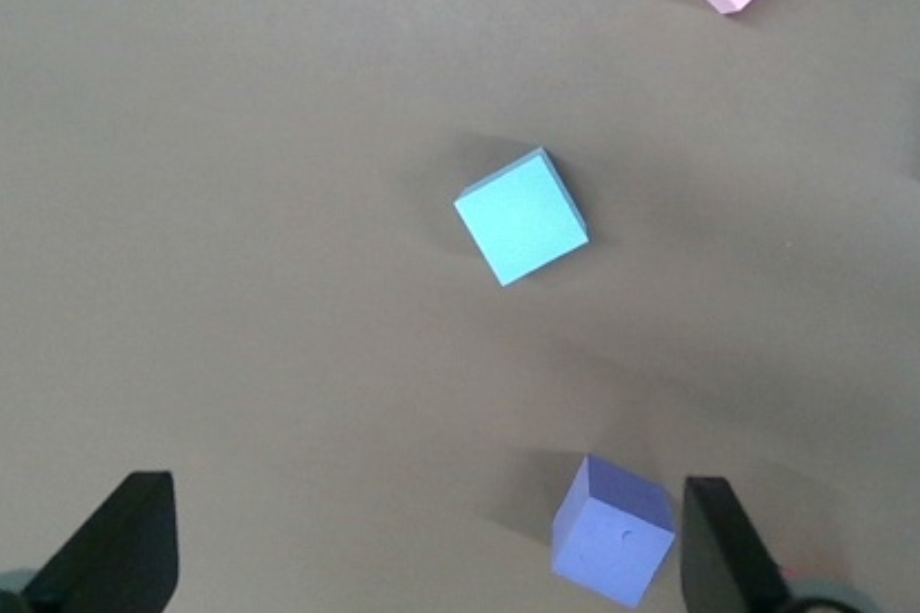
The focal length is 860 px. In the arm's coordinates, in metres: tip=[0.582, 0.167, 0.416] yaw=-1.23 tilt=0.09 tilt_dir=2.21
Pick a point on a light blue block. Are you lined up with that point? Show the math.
Light blue block: at (523, 218)
Going straight down, the gripper lands at: (518, 234)
Offset right in the image ≈ 0.003 m
Offset up in the image ≈ 0.009 m
Image right, in the arm's axes = (cos(yaw), sin(yaw)) = (cos(-1.23), sin(-1.23)) = (0.334, -0.942)
Image up, in the arm's axes = (-sin(yaw), cos(yaw)) = (0.942, 0.334)
Move = offset right · image right + offset up · image up = 0.003 · (0.334, -0.942) + 0.009 · (0.942, 0.334) = (0.009, 0.000) m
New position = tip + move = (0.582, 0.167) + (0.009, 0.000) = (0.591, 0.167) m
Distance to move = √(0.009² + 0.000²) = 0.009 m
Lined up (within 0.02 m)? 0.009 < 0.02, so yes
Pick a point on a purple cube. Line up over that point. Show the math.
Purple cube: at (616, 514)
Going straight down, the gripper lands at: (518, 234)
Offset right in the image ≈ 0.059 m
Offset up in the image ≈ -0.182 m
Image right, in the arm's axes = (cos(yaw), sin(yaw)) = (cos(-1.23), sin(-1.23)) = (0.334, -0.942)
Image up, in the arm's axes = (-sin(yaw), cos(yaw)) = (0.942, 0.334)
Move = offset right · image right + offset up · image up = 0.059 · (0.334, -0.942) + (-0.182) · (0.942, 0.334) = (-0.152, -0.116) m
New position = tip + move = (0.582, 0.167) + (-0.152, -0.116) = (0.430, 0.051) m
Distance to move = √((-0.152)² + (-0.116)²) = 0.191 m
Lined up before moving (within 0.02 m)? 0.191 ≥ 0.02, so no
